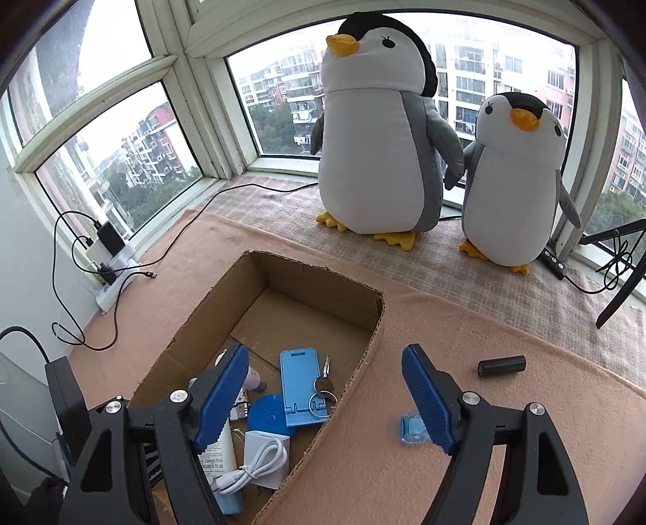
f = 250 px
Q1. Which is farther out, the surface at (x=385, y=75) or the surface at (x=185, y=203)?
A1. The surface at (x=185, y=203) is farther.

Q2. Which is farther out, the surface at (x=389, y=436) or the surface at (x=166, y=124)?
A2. The surface at (x=166, y=124) is farther.

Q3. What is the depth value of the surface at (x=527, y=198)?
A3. Its depth is about 18 centimeters.

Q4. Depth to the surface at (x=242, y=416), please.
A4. Looks like 20 centimeters.

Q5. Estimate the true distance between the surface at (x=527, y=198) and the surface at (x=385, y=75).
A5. Roughly 19 centimeters in a straight line.

